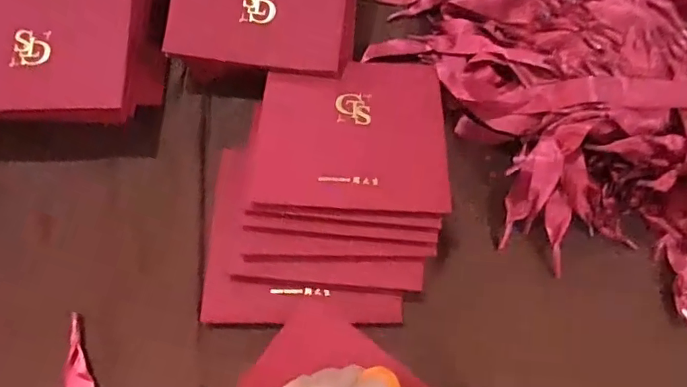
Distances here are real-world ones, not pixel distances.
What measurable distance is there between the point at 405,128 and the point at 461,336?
0.553ft

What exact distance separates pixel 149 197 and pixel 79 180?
0.057m

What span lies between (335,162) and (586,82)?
0.639 feet

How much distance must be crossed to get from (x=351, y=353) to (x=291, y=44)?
0.798 feet

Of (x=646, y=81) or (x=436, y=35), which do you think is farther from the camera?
(x=436, y=35)

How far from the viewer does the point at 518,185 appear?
1.287 ft

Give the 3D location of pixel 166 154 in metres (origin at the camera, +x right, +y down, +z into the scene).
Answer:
(-0.146, -0.032, 0.423)

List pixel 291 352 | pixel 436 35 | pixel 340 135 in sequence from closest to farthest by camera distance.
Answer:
1. pixel 291 352
2. pixel 340 135
3. pixel 436 35

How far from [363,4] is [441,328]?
0.296 m

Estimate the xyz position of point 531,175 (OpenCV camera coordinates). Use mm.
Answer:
(139, -13, 382)

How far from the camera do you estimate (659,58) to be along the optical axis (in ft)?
1.211

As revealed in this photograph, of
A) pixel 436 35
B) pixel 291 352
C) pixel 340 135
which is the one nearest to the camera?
pixel 291 352

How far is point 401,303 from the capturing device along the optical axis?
36.6cm

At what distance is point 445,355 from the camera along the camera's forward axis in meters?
0.404

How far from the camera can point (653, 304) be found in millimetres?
384

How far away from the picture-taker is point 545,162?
1.223ft

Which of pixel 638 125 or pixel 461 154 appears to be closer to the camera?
pixel 638 125

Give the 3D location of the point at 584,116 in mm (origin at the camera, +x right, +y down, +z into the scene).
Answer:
(172, -55, 369)

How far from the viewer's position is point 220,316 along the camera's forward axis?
0.356 m

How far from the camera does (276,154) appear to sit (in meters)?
0.372

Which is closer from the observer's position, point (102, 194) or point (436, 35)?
point (102, 194)

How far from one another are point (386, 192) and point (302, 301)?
0.096 m

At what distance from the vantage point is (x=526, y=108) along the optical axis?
1.308 ft
